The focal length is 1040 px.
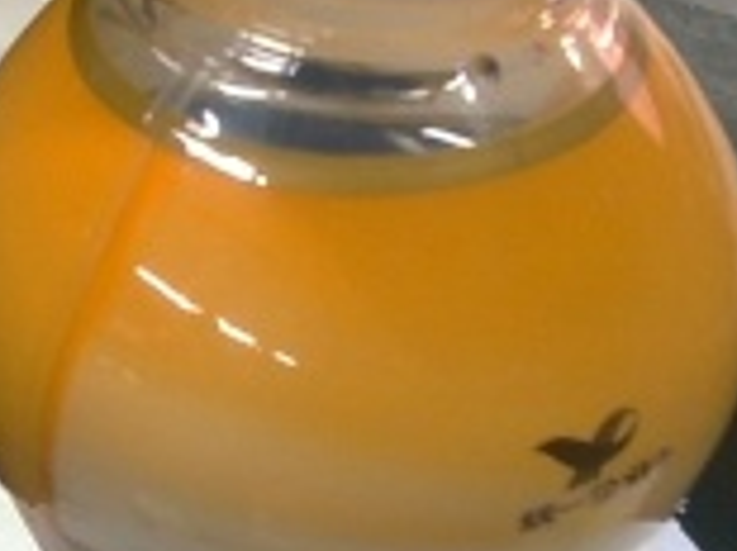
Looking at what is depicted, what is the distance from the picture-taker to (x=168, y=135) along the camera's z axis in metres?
0.063

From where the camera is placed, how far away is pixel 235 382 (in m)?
0.061

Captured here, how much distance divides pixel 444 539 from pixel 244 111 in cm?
2.8

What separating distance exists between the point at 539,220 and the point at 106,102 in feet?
0.092

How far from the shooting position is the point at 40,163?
0.217ft

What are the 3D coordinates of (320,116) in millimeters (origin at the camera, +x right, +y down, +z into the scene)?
(-3, -10, 62)

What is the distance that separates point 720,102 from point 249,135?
141.4cm

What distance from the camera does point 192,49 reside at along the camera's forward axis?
0.063m

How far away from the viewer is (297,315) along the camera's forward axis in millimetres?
61

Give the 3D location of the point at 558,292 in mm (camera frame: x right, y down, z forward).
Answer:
(11, 1, 65)

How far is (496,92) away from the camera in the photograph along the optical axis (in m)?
0.064

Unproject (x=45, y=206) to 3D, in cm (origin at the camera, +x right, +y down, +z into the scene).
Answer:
(-2.1, -0.4, 6.5)

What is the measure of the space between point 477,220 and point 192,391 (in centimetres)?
2.0

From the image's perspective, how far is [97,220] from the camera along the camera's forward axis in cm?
6.3

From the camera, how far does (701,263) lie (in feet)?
0.236

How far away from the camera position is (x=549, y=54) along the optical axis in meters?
0.066
